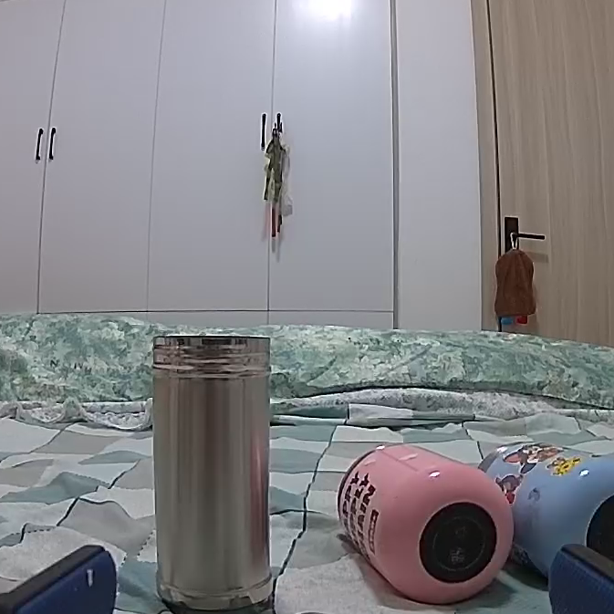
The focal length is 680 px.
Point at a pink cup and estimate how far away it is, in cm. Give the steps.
Pixel: (426, 516)
Edge pixels: (375, 567), (478, 470)
Size in pixels = sqrt((478 - 375)**2 + (567 - 470)**2) = 141 px
True size ~ 7.7 cm
Depth = focal length * true size / size in pixels = 680 * 7.7 / 141 = 37.1 cm
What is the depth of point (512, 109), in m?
2.290
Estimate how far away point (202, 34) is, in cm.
226.4
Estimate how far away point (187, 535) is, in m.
0.336
